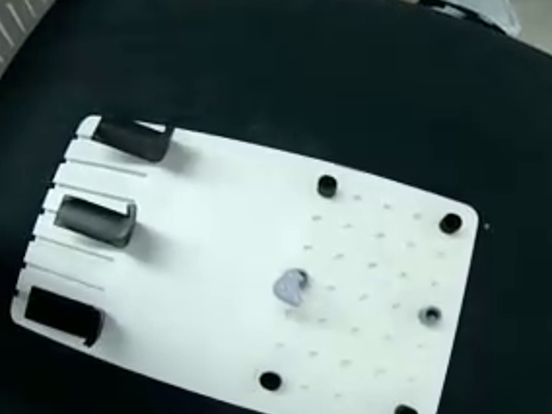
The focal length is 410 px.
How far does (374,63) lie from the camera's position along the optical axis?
30.6 centimetres

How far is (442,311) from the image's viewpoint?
22.5 centimetres

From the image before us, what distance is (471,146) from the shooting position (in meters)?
0.274

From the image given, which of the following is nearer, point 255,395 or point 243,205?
point 255,395

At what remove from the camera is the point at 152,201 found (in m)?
0.266

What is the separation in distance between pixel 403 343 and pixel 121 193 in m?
0.209

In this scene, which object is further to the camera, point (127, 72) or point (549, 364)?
point (127, 72)

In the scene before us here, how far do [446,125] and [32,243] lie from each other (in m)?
0.312

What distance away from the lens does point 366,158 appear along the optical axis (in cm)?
27.4

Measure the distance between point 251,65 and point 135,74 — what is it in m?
0.098

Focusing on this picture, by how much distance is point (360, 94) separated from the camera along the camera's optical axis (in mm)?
295

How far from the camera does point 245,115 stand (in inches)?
11.57

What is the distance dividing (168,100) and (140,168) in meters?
0.063

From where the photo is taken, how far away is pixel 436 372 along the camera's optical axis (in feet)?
0.698

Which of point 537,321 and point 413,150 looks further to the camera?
point 413,150

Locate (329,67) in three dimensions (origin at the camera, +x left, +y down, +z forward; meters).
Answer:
(-0.036, -0.110, 0.306)

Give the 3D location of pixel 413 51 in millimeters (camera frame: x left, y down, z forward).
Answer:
(-103, -133, 310)

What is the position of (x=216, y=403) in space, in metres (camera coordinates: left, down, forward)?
(0.040, 0.114, 0.225)

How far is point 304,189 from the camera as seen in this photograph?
0.851ft

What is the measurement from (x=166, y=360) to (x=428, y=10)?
0.351 m

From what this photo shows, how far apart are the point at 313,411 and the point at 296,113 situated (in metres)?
0.199
